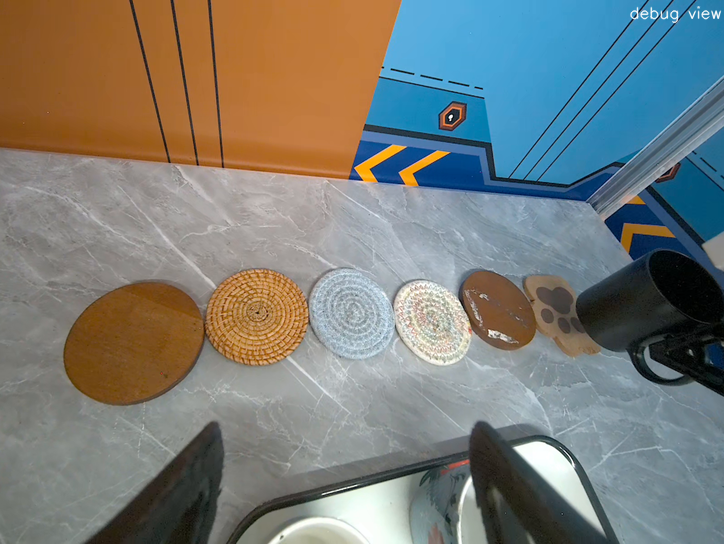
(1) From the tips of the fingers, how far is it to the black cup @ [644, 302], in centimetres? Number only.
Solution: 38.2
